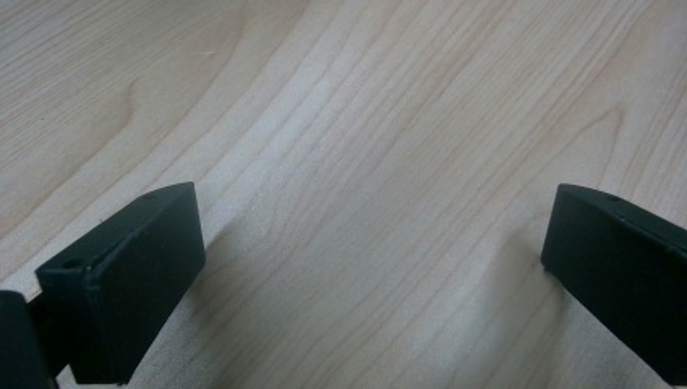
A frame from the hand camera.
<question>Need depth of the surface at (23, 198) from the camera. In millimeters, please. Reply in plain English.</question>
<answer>That's 136 mm.</answer>
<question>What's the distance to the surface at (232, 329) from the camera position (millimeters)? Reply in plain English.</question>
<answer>Its depth is about 125 mm.</answer>
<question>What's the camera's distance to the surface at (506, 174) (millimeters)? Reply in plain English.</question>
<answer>That's 146 mm.</answer>
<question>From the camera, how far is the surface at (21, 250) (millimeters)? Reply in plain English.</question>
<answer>It's about 130 mm away.</answer>
